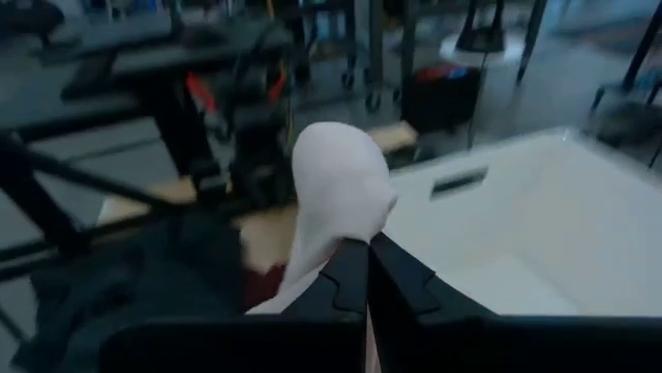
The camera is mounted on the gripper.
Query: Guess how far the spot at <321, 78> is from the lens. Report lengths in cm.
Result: 300.4 cm
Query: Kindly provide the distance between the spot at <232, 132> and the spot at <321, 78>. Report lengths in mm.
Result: 2716 mm
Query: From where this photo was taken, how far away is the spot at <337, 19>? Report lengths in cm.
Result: 255.8 cm
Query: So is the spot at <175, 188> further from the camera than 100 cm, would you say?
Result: no
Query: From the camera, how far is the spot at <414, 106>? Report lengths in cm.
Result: 205.6 cm
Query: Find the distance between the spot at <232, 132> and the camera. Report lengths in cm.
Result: 44.6 cm
